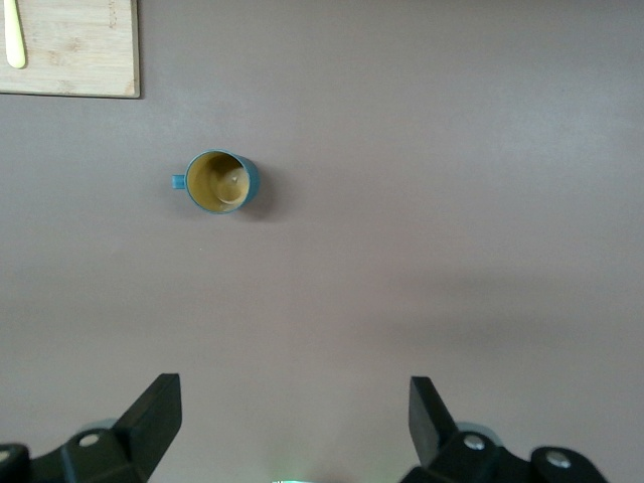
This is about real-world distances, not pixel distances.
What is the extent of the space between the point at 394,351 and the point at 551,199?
34.0cm

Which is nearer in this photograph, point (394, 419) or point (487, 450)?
point (487, 450)

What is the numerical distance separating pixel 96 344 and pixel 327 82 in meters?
0.555

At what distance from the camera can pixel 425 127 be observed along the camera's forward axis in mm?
572

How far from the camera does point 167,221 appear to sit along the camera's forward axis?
0.597m

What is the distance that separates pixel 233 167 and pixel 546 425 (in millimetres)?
672

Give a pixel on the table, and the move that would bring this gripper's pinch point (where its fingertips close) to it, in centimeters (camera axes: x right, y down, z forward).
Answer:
(295, 394), offset (-3.8, 19.4, 48.5)

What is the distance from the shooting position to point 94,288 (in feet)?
2.020

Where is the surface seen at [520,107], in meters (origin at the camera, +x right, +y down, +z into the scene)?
(0.288, -0.199, 0.567)

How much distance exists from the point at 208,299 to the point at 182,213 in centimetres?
14.1

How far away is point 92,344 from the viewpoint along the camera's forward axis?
63.3cm

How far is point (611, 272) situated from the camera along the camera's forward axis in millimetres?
611

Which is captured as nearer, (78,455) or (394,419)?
(78,455)

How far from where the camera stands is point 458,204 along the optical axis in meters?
0.592

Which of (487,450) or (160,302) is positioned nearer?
(487,450)

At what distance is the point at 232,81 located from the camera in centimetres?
56.0

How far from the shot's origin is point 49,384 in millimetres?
645

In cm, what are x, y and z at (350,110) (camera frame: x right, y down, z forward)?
(3.8, -19.4, 56.8)
